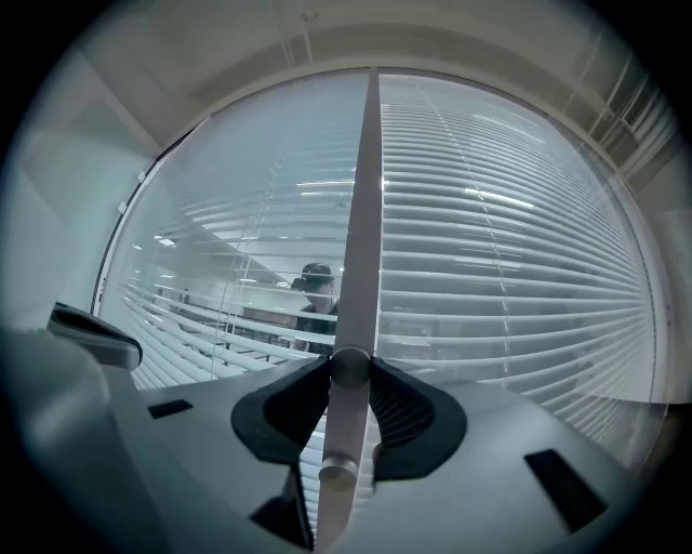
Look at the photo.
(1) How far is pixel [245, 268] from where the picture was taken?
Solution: about 205 millimeters
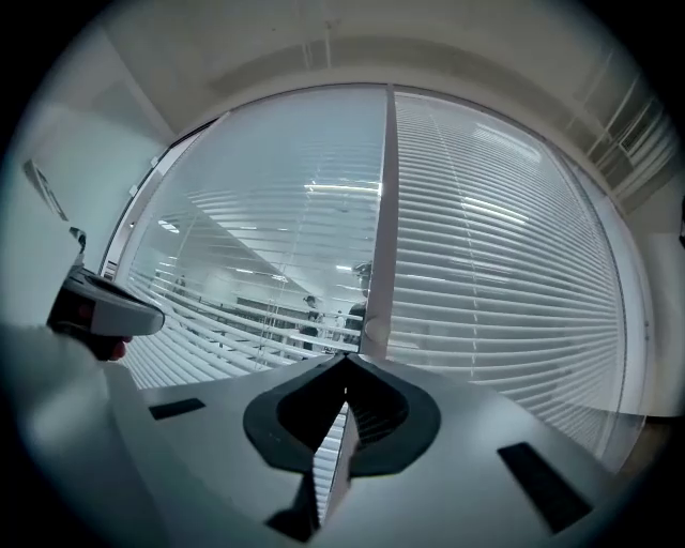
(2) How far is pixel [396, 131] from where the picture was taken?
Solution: about 372 millimeters
